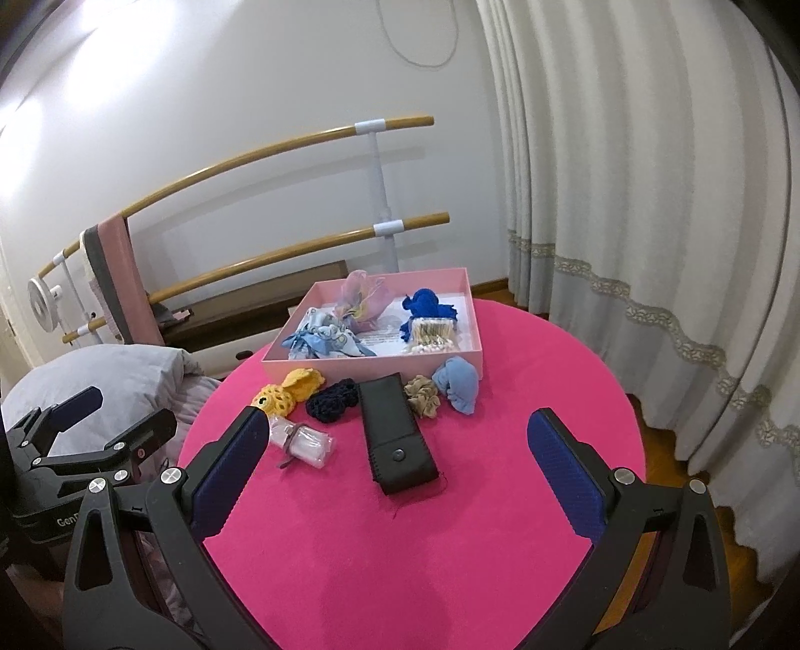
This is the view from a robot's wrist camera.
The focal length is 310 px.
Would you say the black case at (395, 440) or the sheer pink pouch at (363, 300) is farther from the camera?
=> the sheer pink pouch
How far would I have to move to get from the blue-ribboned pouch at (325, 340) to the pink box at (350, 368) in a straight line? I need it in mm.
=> ~48 mm
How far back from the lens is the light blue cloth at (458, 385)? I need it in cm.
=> ~31.8 cm
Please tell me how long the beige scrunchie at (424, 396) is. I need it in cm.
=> ~5.0 cm
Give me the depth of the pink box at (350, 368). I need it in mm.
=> ~376 mm
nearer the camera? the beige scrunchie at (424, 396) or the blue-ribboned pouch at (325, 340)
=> the beige scrunchie
